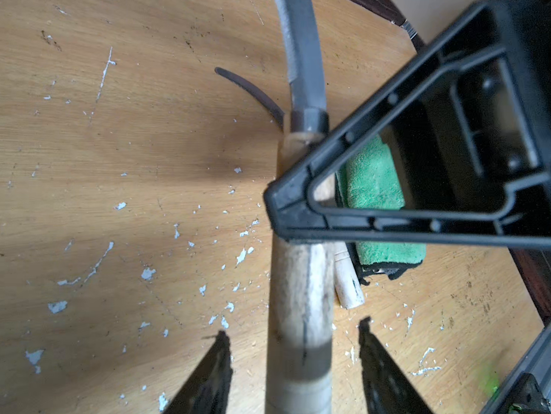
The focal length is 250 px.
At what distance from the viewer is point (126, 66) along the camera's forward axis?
0.795ft

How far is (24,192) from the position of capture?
0.585 ft

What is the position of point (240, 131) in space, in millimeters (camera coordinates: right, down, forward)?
(-37, -76, 277)

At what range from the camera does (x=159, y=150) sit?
23.0cm

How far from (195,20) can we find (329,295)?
1.113 ft

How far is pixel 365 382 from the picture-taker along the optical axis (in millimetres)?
86

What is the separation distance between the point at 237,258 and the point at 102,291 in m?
0.097

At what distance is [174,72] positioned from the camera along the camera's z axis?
0.264 m

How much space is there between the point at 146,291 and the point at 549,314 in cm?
72.5

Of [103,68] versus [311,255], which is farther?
[103,68]

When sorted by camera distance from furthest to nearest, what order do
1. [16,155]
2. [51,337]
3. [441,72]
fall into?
[16,155], [51,337], [441,72]

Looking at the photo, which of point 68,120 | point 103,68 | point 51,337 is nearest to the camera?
point 51,337

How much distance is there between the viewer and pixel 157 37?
0.270 m

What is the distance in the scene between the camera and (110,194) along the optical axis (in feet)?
0.657

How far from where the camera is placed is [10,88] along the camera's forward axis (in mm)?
195

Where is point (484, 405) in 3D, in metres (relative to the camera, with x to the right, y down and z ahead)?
(0.264, 0.235, 0.307)

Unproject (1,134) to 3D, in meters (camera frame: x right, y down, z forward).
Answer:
(-0.185, -0.046, 0.184)

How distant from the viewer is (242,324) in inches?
8.31

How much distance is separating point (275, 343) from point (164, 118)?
0.223 metres

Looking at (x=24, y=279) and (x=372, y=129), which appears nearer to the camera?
(x=372, y=129)

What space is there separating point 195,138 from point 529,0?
23.6 cm

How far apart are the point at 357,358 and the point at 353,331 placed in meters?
0.023
